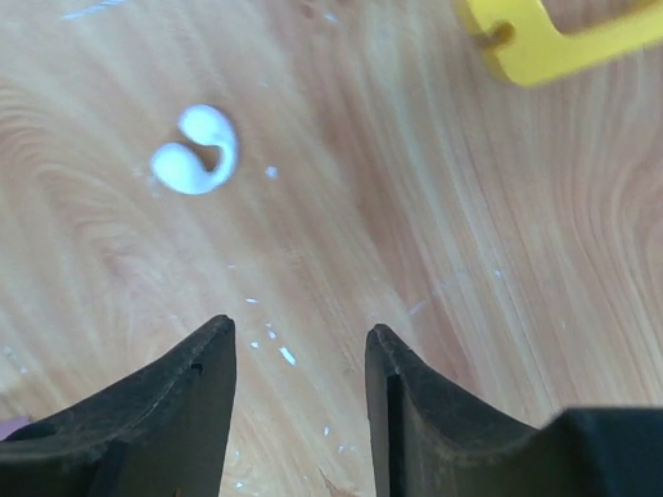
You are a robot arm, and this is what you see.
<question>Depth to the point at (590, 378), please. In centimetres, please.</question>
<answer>It's about 22.0 cm away.</answer>
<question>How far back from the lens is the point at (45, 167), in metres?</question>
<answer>About 0.179 m from the camera.</answer>
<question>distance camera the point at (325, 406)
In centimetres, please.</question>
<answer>That's 21.7 cm.</answer>
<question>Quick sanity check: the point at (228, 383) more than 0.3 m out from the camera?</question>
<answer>No.</answer>
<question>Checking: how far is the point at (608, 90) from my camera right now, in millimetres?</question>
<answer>Estimated at 181 mm.</answer>
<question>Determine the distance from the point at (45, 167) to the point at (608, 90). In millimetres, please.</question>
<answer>Close to 185 mm.</answer>
